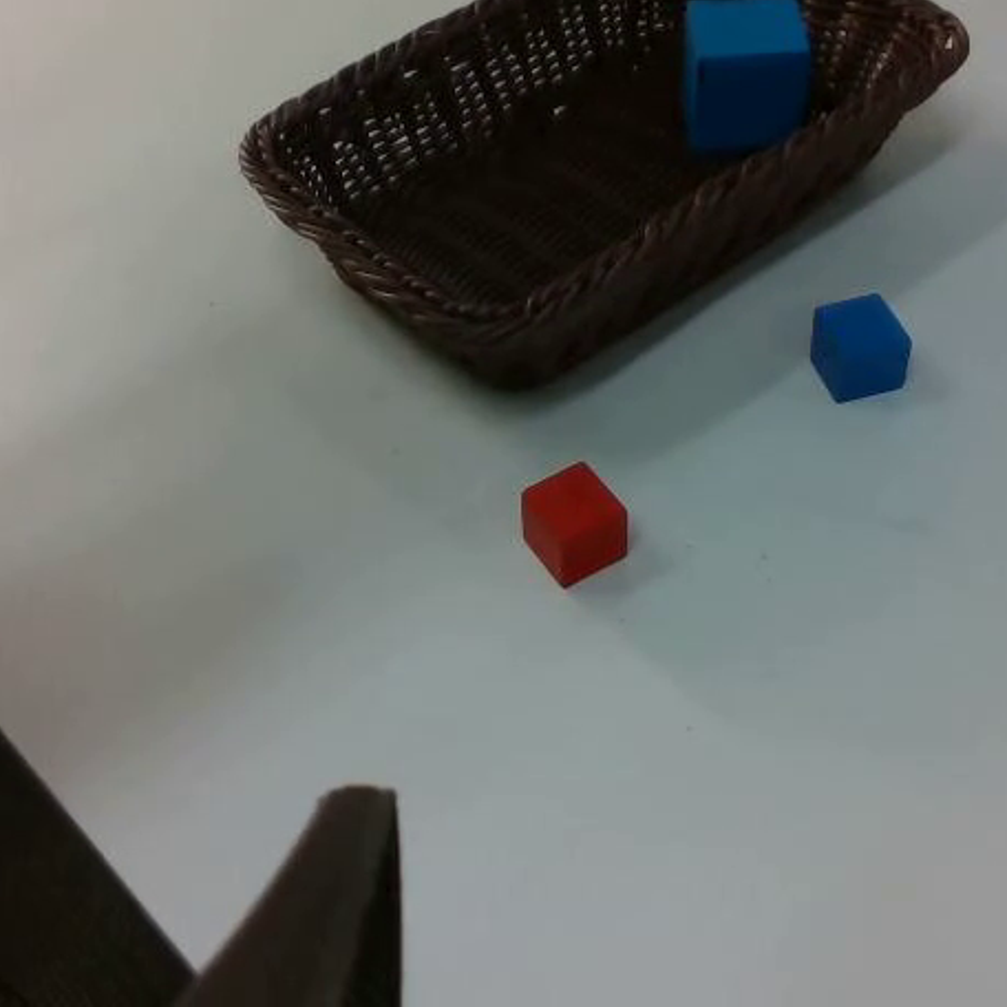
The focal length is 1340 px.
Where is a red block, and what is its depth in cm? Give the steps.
Pixel: (575, 526)
Opposite edges: (550, 477), (600, 571)
Apparent size = sqrt((600 - 550)^2 + (571 - 477)^2) = 106 px
True size ≈ 3.9 cm
Distance from the camera = focal length * true size / apparent size = 1340 * 3.9 / 106 = 49.3 cm
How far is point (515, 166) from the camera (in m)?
0.66
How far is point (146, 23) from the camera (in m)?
0.81
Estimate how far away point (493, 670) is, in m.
0.48
